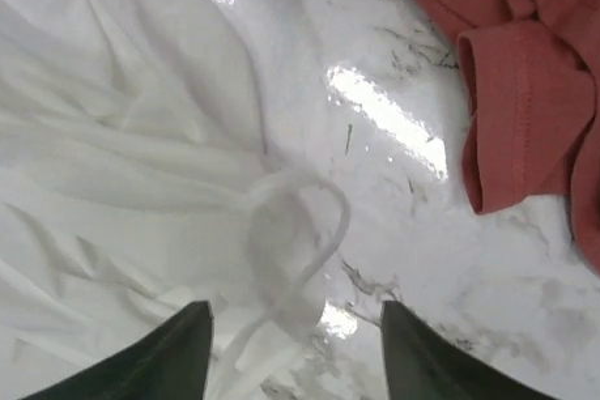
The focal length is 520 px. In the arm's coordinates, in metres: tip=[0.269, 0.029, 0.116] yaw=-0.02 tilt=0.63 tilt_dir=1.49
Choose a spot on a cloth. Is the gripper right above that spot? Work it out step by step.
Cloth: at (590, 33)
Where the gripper would land: (293, 237)
Offset right in the image ≈ 0.118 m
Offset up in the image ≈ 0.087 m
Image right, in the arm's axes = (cos(yaw), sin(yaw)) = (cos(-0.02), sin(-0.02)) = (1.000, -0.020)
Image up, in the arm's axes = (-sin(yaw), cos(yaw)) = (0.020, 1.000)
Move = offset right * image right + offset up * image up = 0.118 * (1.000, -0.020) + 0.087 * (0.020, 1.000) = (0.120, 0.085) m
Goal = tip + move = (0.269, 0.029) + (0.120, 0.085) = (0.389, 0.114) m
Length of the move = sqrt(0.120^2 + 0.085^2) = 0.147 m
Lined up (within 0.02 m)? 0.147 >= 0.02, so no
